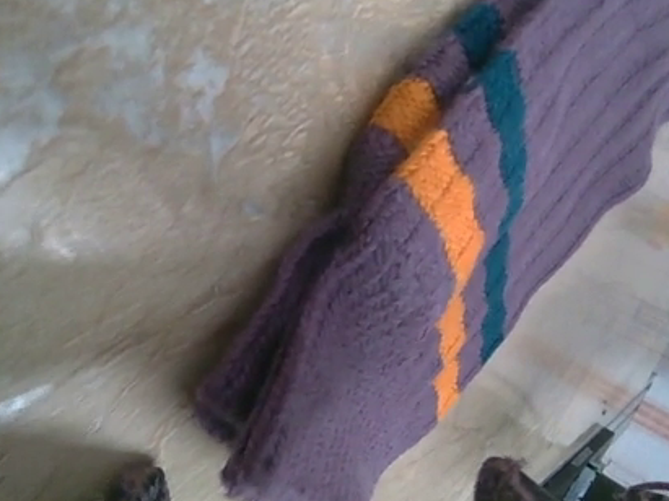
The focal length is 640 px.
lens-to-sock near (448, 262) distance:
0.107m
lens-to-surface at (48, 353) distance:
0.069m
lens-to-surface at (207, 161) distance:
0.076m
